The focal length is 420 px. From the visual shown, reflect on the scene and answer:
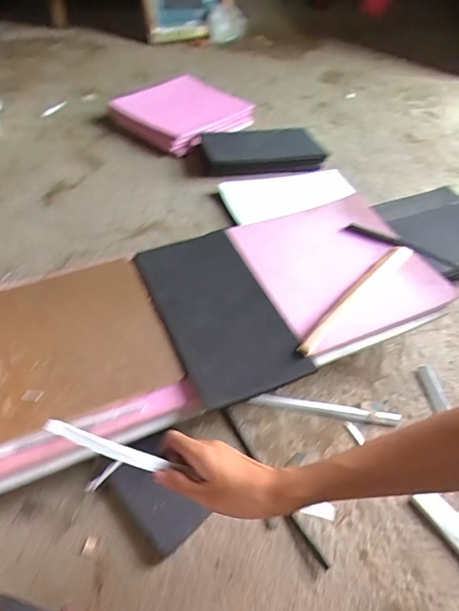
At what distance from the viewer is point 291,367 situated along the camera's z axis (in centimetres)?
51.4

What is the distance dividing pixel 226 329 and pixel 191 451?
19.7 cm

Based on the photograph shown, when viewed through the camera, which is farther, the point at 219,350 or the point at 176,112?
the point at 176,112

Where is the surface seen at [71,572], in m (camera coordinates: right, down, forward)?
(-0.164, 0.278, 0.432)

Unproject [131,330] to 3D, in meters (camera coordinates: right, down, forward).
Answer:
(-0.128, 0.032, 0.542)

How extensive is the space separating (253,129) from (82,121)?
1.460 ft

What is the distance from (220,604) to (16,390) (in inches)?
12.51

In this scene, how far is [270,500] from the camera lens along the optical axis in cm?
34.5

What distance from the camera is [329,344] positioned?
54.4cm

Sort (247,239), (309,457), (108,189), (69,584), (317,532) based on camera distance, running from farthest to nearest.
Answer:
(108,189), (247,239), (309,457), (317,532), (69,584)

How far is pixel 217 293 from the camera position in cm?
57.2

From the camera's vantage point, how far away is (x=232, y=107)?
1102 millimetres

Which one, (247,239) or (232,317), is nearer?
(232,317)

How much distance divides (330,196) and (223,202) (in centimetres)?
25.9

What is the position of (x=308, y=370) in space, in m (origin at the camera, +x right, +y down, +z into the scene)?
(0.099, 0.081, 0.519)

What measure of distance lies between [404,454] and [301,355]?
0.210m

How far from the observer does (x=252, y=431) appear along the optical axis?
21.49 inches

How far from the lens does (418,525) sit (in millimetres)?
483

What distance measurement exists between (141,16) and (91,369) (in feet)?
5.070

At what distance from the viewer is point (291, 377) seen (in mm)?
501

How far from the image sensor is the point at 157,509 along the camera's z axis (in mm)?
475

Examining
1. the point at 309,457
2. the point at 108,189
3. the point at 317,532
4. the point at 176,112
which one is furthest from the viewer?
the point at 176,112

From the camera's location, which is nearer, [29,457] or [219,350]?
[29,457]
